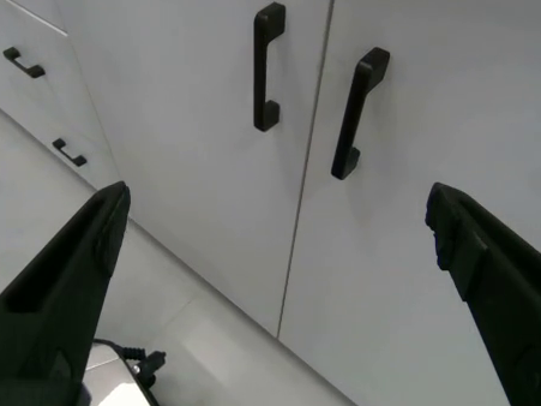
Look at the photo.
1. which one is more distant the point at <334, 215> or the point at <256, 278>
the point at <256, 278>
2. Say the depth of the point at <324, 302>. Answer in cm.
48.1 cm
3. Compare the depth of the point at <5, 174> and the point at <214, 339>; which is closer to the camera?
the point at <214, 339>
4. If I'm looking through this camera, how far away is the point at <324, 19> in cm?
24.8 cm
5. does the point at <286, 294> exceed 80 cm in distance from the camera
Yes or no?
no
